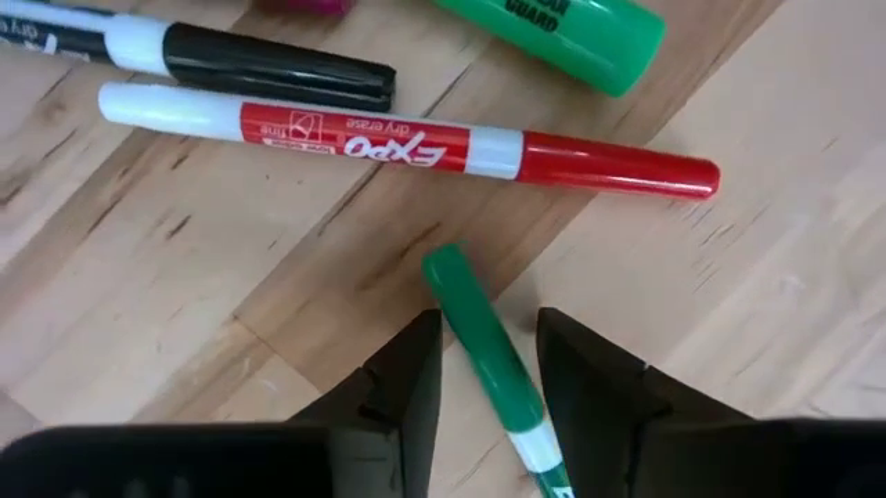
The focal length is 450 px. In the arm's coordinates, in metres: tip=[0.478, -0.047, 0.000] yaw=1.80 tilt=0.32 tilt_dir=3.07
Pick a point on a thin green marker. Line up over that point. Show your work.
Thin green marker: pixel (476, 332)
Where the gripper would land: (494, 326)
Error right in the image ≈ -0.005 m
Error up in the image ≈ 0.000 m
Image right, in the arm's axes = (cos(yaw), sin(yaw)) = (cos(1.80), sin(1.80)) = (-0.227, 0.974)
Image up, in the arm's axes = (-sin(yaw), cos(yaw)) = (-0.974, -0.227)
Move = error right * image right + error up * image up = -0.005 * (-0.227, 0.974) + 0.000 * (-0.974, -0.227) = (0.001, -0.005) m
Target = tip + move = (0.478, -0.047) + (0.001, -0.005) = (0.479, -0.052) m
Distance to move = sqrt(0.001^2 + (-0.005)^2) = 0.005 m
Lined up already (within 0.02 m)? 0.005 < 0.02, so yes
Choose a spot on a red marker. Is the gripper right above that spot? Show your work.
Red marker: pixel (414, 145)
Where the gripper would land: (494, 326)
Error right in the image ≈ -0.020 m
Error up in the image ≈ 0.042 m
Image right, in the arm's axes = (cos(yaw), sin(yaw)) = (cos(1.80), sin(1.80)) = (-0.227, 0.974)
Image up, in the arm's axes = (-sin(yaw), cos(yaw)) = (-0.974, -0.227)
Move = error right * image right + error up * image up = -0.020 * (-0.227, 0.974) + 0.042 * (-0.974, -0.227) = (-0.036, -0.029) m
Target = tip + move = (0.478, -0.047) + (-0.036, -0.029) = (0.442, -0.076) m
Distance to move = sqrt((-0.036)^2 + (-0.029)^2) = 0.046 m
Lined up (within 0.02 m)? 0.046 >= 0.02, so no
